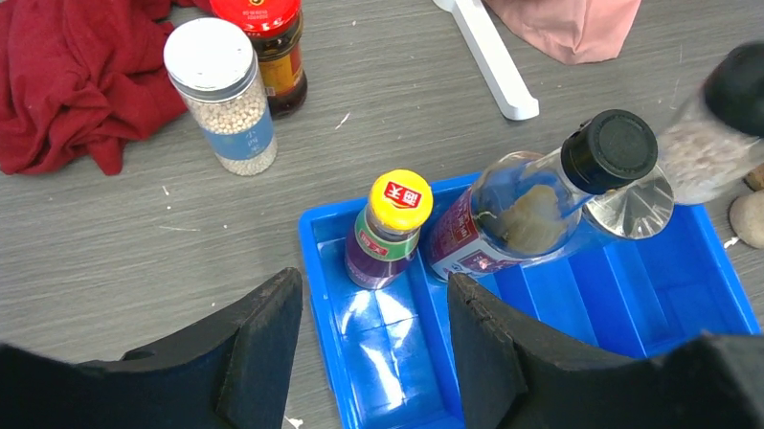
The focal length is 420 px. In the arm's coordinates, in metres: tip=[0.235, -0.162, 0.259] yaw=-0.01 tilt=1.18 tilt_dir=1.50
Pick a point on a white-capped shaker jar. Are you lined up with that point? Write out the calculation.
White-capped shaker jar: at (209, 56)
Spot straight below the gripper: (339, 325)
Error right in the image ≈ -0.098 m
Error up in the image ≈ 0.160 m
Image right, in the arm's axes = (cos(yaw), sin(yaw)) = (cos(-0.01), sin(-0.01)) = (1.000, -0.010)
Image up, in the arm's axes = (-sin(yaw), cos(yaw)) = (0.010, 1.000)
Move = error right · image right + error up · image up = -0.098 · (1.000, -0.010) + 0.160 · (0.010, 1.000) = (-0.096, 0.161) m
Target = tip + move = (0.235, -0.162) + (-0.096, 0.161) = (0.139, -0.001) m
Distance to move = √((-0.096)² + 0.161²) = 0.187 m
Lined up (within 0.02 m)? 0.187 ≥ 0.02, so no
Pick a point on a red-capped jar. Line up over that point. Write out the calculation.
Red-capped jar: at (268, 17)
Spot straight below the gripper: (339, 325)
Error right in the image ≈ -0.065 m
Error up in the image ≈ 0.206 m
Image right, in the arm's axes = (cos(yaw), sin(yaw)) = (cos(-0.01), sin(-0.01)) = (1.000, -0.010)
Image up, in the arm's axes = (-sin(yaw), cos(yaw)) = (0.010, 1.000)
Move = error right · image right + error up · image up = -0.065 · (1.000, -0.010) + 0.206 · (0.010, 1.000) = (-0.063, 0.207) m
Target = tip + move = (0.235, -0.162) + (-0.063, 0.207) = (0.172, 0.045) m
Distance to move = √((-0.063)² + 0.207²) = 0.216 m
Lined up before the move (within 0.02 m)? 0.216 ≥ 0.02, so no
